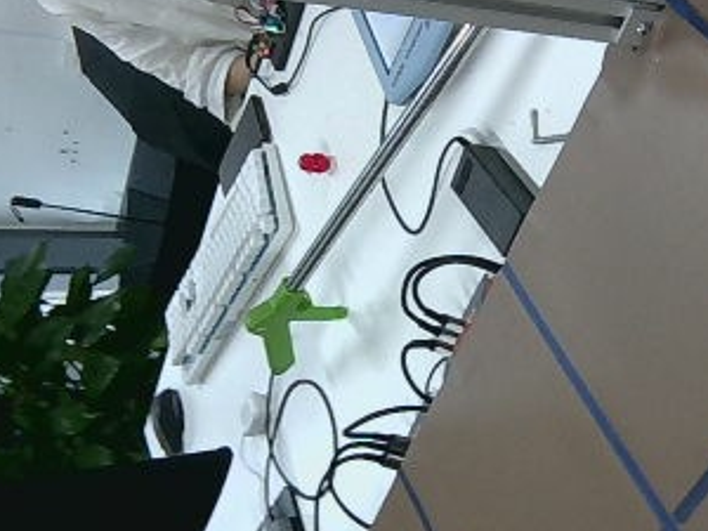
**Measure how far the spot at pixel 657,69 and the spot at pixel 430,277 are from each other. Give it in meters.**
~0.390 m

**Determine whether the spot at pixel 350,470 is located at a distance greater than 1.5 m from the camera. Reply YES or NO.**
NO

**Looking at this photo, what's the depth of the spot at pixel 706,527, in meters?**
~0.627 m

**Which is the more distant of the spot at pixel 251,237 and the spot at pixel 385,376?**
the spot at pixel 251,237

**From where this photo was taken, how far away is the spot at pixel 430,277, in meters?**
~1.006 m

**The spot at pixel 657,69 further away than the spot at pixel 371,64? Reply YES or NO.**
NO

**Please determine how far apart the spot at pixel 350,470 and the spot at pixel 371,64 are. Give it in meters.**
~0.424 m

